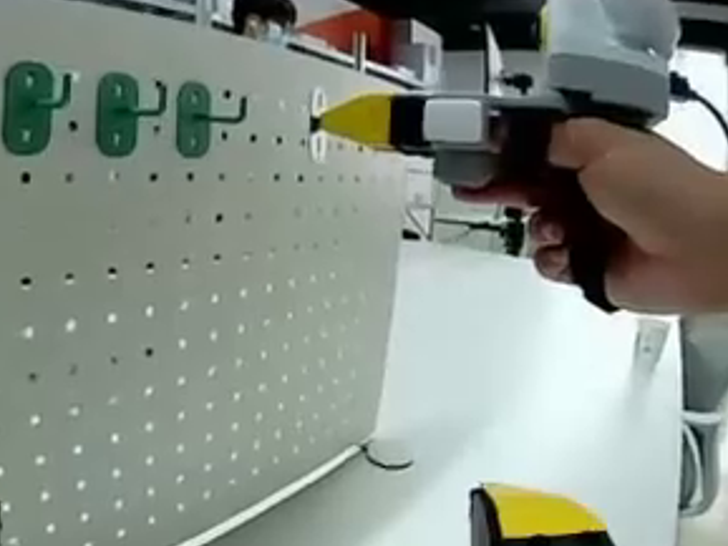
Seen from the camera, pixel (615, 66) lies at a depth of 21.4 cm.
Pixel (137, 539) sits 31.2 cm from the camera.
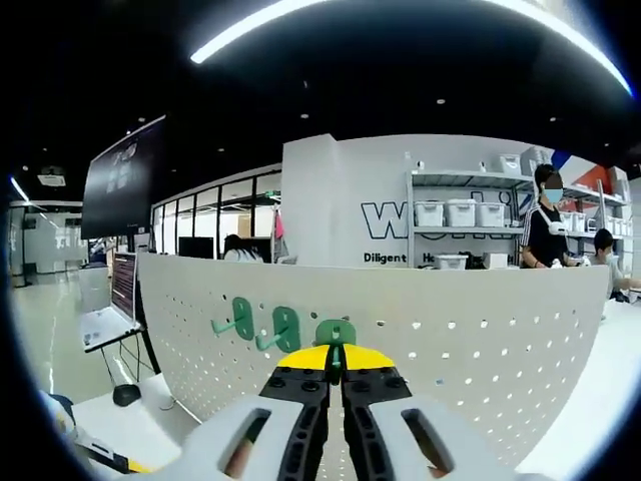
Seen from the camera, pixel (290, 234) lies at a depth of 279.3 cm.
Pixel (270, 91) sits 190.2 cm from the camera.
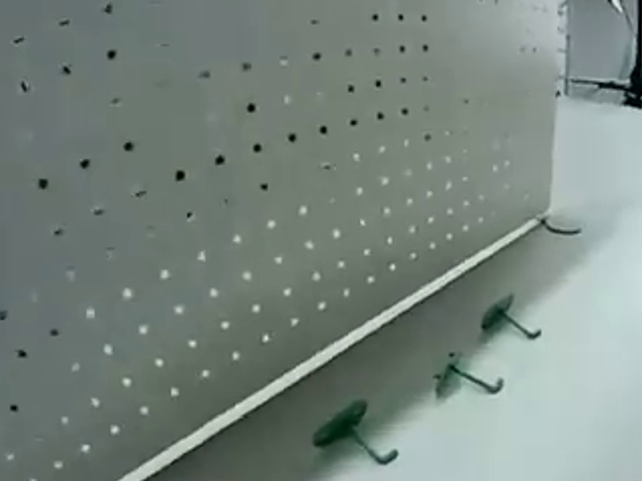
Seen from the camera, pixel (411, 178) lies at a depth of 34.9 cm.
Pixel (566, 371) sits 27.2 cm from the camera.
